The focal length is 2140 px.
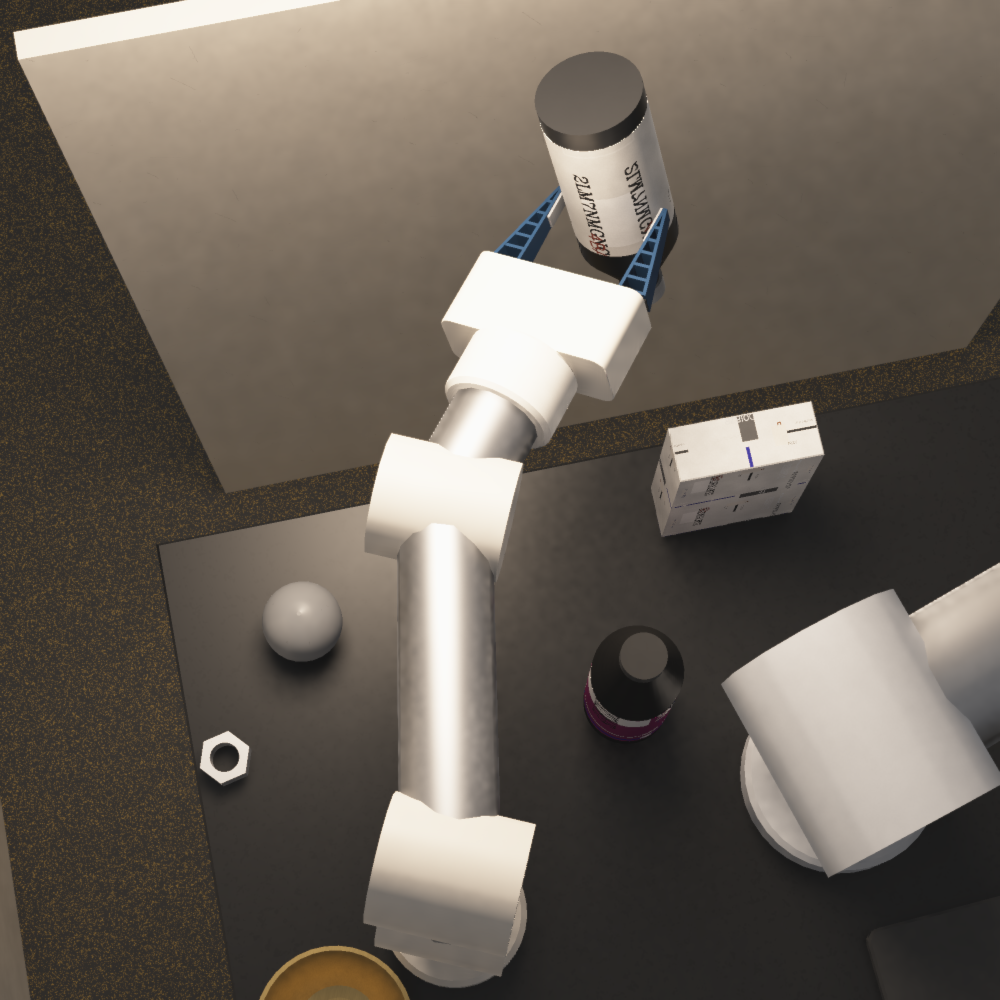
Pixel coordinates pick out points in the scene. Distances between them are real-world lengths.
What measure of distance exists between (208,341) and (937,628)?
1.047 m

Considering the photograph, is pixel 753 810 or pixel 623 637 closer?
pixel 623 637

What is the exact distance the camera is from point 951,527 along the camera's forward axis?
1.560 metres

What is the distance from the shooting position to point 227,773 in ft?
4.910

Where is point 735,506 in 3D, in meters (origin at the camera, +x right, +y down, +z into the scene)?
(0.166, 0.005, 1.507)

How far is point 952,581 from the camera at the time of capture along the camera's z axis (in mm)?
1550

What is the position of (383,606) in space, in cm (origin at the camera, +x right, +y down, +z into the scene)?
(-8.4, 7.7, 154.4)

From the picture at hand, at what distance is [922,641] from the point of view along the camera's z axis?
1090 millimetres

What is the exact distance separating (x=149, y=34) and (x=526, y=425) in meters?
0.373

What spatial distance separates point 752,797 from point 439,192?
58.5 cm

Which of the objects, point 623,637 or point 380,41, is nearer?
point 623,637

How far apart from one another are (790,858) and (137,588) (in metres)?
1.174

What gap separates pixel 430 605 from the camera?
124.0 cm

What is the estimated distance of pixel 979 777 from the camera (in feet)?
3.463

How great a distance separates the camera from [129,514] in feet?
8.195

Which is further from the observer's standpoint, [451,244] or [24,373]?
[24,373]

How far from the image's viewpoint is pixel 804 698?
1.063 metres
